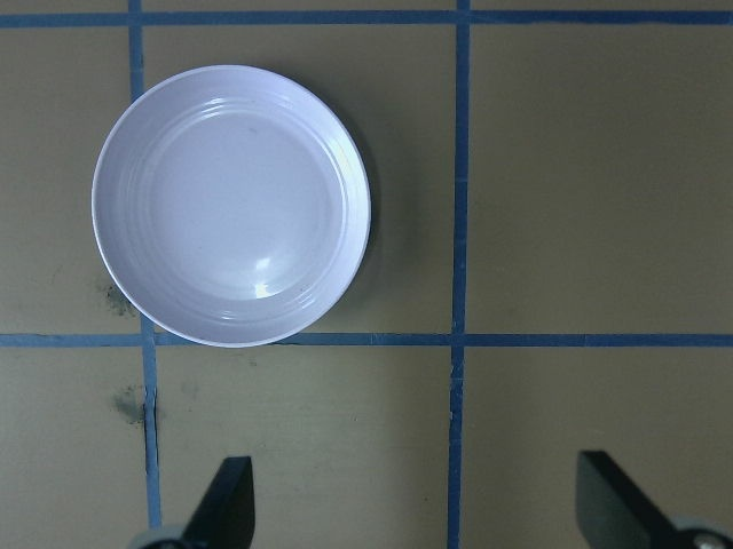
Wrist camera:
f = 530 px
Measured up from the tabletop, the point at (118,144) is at 24 millimetres.
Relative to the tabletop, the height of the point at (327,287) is 16 millimetres.
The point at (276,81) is 23 millimetres above the tabletop.
